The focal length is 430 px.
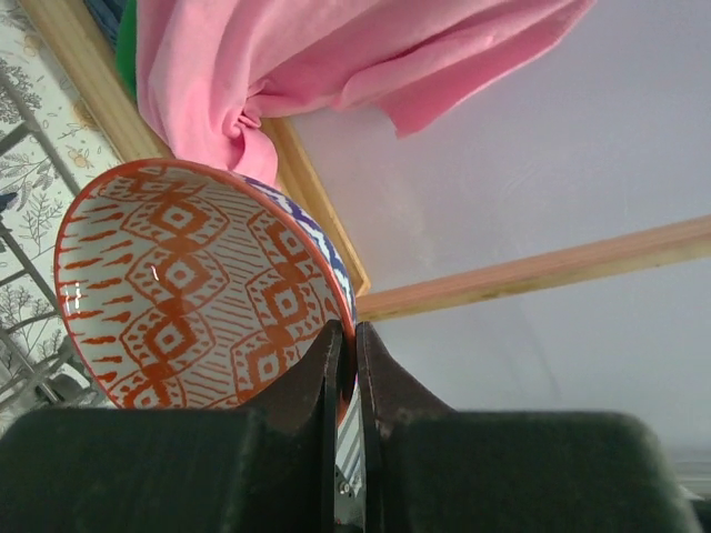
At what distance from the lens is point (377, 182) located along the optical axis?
594 millimetres

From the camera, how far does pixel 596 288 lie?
0.56 m

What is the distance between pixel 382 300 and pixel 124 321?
1.212 ft

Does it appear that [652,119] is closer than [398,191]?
Yes

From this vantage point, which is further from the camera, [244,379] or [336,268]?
[244,379]

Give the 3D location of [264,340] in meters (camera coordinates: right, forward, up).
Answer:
(-0.039, 0.181, -0.029)

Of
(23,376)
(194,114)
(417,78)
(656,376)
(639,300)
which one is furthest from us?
(656,376)

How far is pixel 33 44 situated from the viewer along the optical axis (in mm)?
367

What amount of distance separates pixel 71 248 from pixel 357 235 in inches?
19.66

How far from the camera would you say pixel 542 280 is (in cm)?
42.7

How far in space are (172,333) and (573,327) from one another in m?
0.56

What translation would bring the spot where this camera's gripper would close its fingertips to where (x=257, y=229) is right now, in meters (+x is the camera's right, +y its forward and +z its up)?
(-0.034, 0.013, 0.035)

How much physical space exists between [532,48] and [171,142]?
363 millimetres

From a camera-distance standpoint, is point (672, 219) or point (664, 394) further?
point (664, 394)

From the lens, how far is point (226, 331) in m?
0.18

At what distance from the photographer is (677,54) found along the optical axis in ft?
1.37

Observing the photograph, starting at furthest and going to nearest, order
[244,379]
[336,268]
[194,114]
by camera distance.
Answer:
[194,114] → [244,379] → [336,268]

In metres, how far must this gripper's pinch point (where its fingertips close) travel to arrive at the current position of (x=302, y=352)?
0.03

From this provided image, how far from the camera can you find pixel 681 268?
20.15 inches

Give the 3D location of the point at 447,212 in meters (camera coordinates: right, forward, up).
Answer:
(0.119, 0.580, 0.080)

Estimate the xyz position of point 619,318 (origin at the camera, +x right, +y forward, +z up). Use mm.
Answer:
(346, 567, -61)

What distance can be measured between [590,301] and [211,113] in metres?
0.51

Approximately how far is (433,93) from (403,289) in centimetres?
22.5

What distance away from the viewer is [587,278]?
413 millimetres

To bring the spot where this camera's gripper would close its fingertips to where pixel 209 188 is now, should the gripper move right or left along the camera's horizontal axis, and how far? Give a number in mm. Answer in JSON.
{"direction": "left", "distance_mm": 49}

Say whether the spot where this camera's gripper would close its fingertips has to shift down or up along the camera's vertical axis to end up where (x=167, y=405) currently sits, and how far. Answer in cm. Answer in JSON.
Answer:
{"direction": "down", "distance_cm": 3.7}

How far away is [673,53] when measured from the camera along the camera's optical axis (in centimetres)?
41.7
